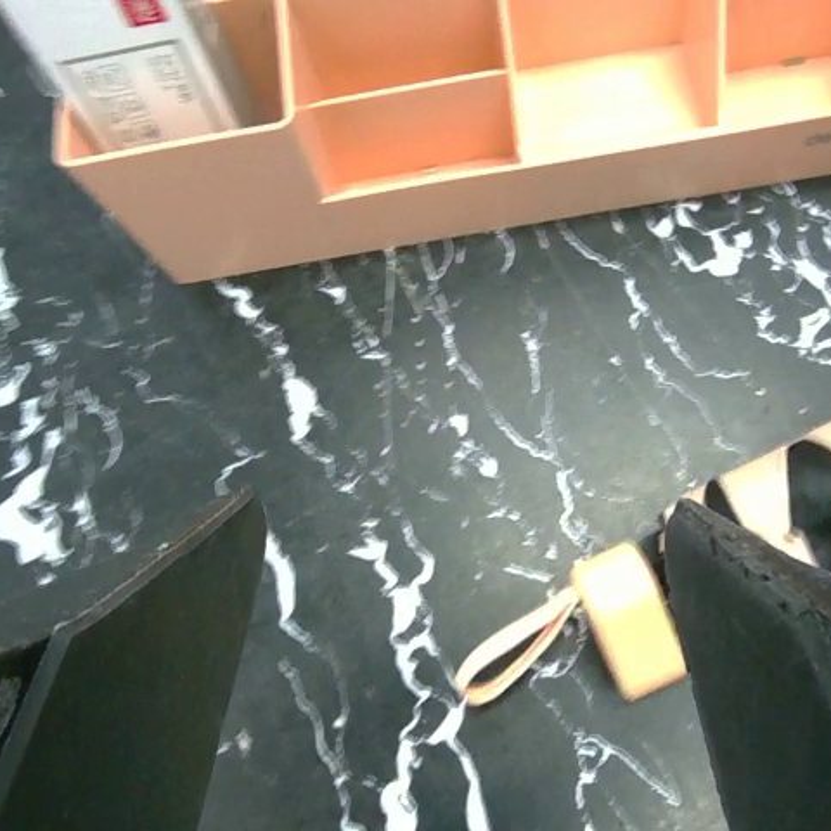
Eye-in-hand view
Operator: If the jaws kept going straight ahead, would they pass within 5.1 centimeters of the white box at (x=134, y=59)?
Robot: Nope.
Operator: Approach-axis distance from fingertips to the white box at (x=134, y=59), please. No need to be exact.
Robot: ~0.17 meters.
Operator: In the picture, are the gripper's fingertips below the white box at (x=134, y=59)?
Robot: Yep.
